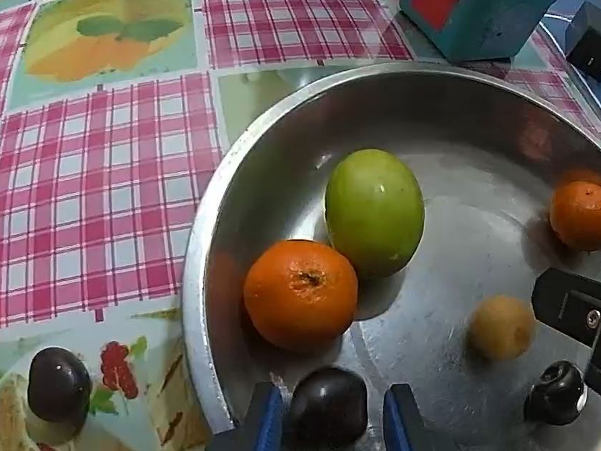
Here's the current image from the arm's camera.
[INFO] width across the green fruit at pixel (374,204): 3.7 cm.
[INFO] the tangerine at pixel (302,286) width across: 3.8 cm.
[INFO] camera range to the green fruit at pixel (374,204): 15.7 cm.
